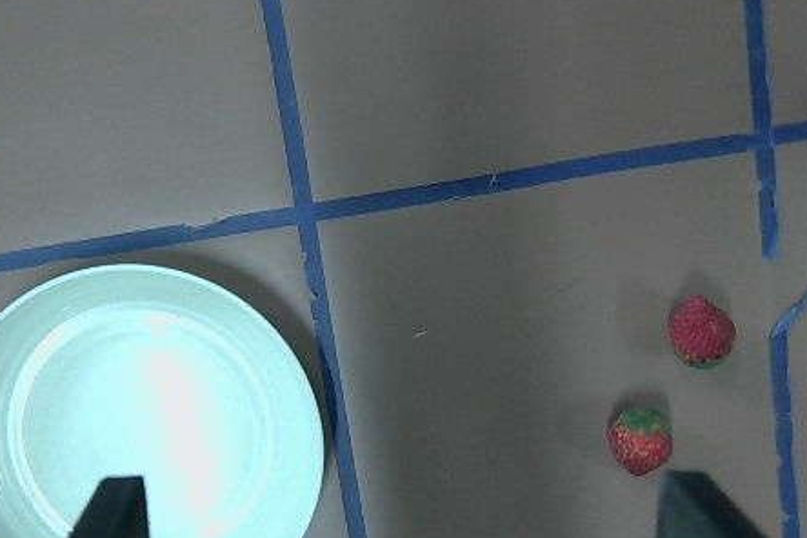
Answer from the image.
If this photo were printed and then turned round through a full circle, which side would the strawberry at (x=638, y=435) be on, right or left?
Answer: right
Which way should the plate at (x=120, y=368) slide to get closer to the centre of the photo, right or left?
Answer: right
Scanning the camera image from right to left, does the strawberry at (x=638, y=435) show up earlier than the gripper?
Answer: yes
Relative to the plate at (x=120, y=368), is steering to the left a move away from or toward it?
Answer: toward
